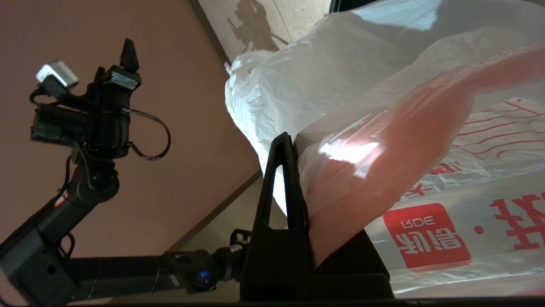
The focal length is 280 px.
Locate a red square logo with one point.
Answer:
[425, 234]

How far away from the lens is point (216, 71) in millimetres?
1030

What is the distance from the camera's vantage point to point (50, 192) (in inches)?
26.54

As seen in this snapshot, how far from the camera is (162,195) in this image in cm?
84.5

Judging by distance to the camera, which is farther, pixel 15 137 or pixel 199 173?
pixel 199 173

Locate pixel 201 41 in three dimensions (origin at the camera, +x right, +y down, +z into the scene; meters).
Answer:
(-0.250, -0.404, 1.001)

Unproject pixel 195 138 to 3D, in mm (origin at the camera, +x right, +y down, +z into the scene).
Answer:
(-258, -47, 943)

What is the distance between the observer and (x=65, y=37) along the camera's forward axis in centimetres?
72.7

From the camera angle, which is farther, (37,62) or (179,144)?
(179,144)

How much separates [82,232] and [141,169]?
0.216m

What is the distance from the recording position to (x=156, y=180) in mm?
838

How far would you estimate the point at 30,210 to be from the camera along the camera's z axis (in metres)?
0.647

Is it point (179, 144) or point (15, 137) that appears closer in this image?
point (15, 137)

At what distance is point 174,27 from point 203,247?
74.3 cm

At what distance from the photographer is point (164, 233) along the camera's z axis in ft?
2.747

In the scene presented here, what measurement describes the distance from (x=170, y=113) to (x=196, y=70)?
195mm

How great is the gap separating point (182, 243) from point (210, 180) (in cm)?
22.5

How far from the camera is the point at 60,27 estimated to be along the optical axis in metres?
0.722
